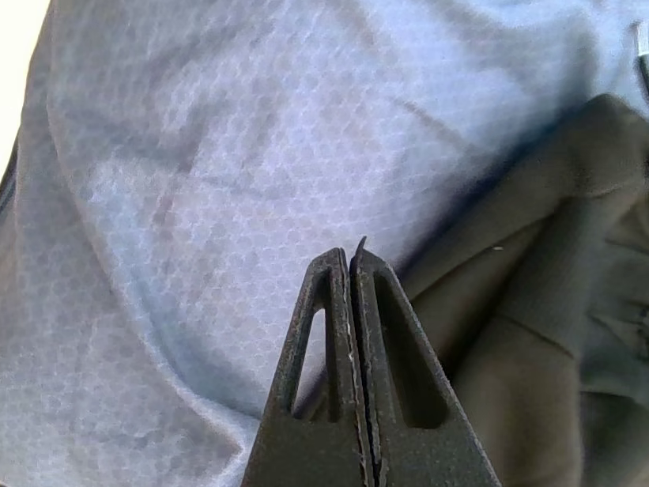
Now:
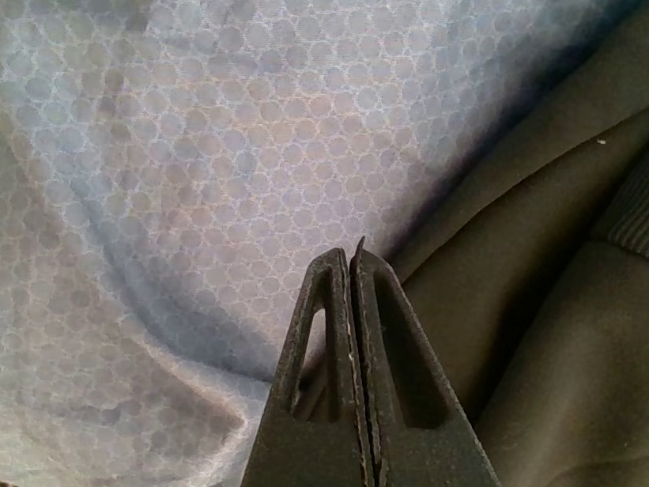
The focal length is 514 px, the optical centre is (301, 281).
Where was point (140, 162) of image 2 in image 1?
[178, 256]
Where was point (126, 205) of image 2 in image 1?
[166, 285]
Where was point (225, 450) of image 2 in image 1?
[227, 471]
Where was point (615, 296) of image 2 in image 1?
[508, 358]
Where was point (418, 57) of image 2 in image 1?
[373, 190]
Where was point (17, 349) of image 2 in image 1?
[75, 388]
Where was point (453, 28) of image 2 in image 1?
[397, 171]
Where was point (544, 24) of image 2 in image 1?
[464, 166]
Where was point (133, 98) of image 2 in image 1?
[178, 214]
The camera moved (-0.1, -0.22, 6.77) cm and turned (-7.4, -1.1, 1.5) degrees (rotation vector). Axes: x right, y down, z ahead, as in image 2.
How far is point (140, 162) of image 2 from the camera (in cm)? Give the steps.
In image 1: (178, 256)
Lens distortion: small
Corrected for the turn = (178, 256) rotated by (7.4, 1.1, -1.5) degrees = (185, 192)
Parallax in x = 185 - 140 = 45 px
Pixels from centre = 185 - 301 = -116 px
Depth = (focal length * move right - pixels from centre * move ahead) / parallax = (514 * (-0.1) - (-116) * 6.77) / 45 = (-51.4 - (-785.32)) / 45 = 733.92 / 45 = 16.3 cm
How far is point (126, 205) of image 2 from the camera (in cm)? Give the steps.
In image 1: (166, 285)
Lens distortion: small
Corrected for the turn = (166, 285) rotated by (7.4, 1.1, -1.5) degrees = (175, 222)
Parallax in x = 175 - 126 = 49 px
Pixels from centre = 175 - 301 = -126 px
Depth = (focal length * move right - pixels from centre * move ahead) / parallax = (514 * (-0.1) - (-126) * 6.77) / 49 = (-51.4 - (-853.02)) / 49 = 801.62 / 49 = 16.4 cm
